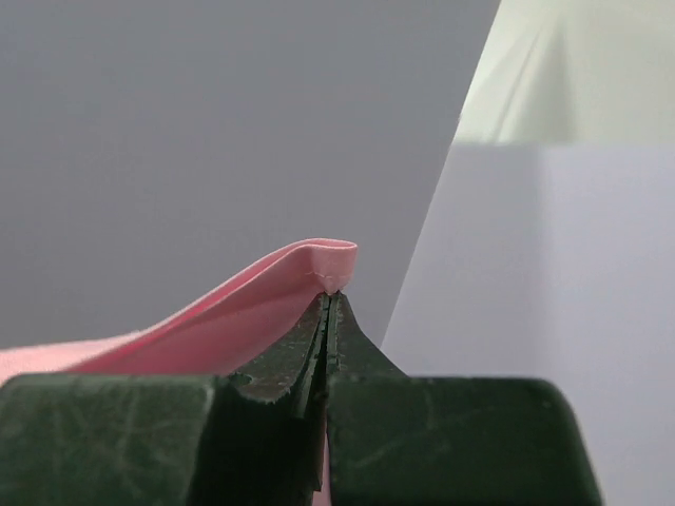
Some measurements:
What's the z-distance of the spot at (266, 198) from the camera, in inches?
Approximately 29.9 inches.
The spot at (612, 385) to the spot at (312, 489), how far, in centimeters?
~43.3 centimeters
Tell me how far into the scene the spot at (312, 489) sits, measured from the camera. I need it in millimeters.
79 millimeters.
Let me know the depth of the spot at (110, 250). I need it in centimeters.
Around 73.9 centimeters.
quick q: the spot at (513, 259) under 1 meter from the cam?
yes
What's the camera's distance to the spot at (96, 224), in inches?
Roughly 28.6 inches from the viewpoint.
